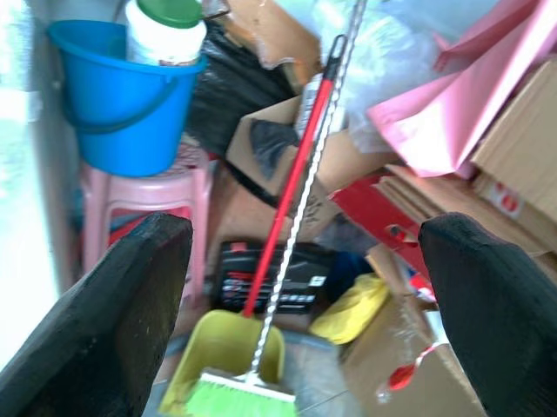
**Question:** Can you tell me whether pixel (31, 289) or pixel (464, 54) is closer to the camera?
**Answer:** Going with pixel (31, 289).

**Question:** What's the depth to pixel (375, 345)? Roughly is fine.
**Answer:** Maybe 0.83 m.

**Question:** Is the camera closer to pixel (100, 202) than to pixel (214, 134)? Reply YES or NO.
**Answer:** YES

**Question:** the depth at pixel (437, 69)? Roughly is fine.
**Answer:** Maybe 0.75 m.

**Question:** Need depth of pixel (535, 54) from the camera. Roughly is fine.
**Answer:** Roughly 0.53 m.

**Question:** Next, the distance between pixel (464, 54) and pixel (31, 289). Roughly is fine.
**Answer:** Looks like 0.92 m.

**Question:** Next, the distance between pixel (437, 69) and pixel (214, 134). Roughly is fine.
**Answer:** ~0.55 m

